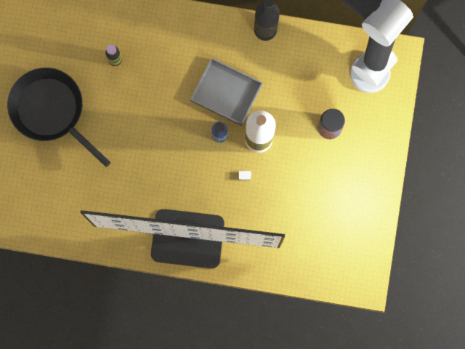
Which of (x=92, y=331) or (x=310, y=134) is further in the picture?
(x=92, y=331)

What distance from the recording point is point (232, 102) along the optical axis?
3.82 m

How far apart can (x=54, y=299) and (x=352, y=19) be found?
60.93 inches

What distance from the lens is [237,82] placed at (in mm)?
3833

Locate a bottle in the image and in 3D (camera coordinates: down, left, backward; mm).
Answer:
[259, 131], at (-129, -81, -3540)

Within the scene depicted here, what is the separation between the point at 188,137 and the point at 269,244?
1.538ft

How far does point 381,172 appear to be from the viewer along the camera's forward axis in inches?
149.33

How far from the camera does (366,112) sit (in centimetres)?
382.3

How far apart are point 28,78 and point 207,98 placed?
1.891ft

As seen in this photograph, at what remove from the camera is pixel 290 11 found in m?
4.45

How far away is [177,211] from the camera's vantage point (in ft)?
12.34

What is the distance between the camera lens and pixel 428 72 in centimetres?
468.9

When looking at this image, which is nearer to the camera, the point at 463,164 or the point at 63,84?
the point at 63,84

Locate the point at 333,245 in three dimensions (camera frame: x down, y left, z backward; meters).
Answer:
(0.224, -0.321, -3.757)

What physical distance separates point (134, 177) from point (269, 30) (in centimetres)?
63.1

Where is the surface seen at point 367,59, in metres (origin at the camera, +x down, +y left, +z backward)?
(-0.348, -0.407, -3.591)

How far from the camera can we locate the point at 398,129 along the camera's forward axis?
12.516 ft

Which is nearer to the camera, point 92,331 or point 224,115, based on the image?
point 224,115
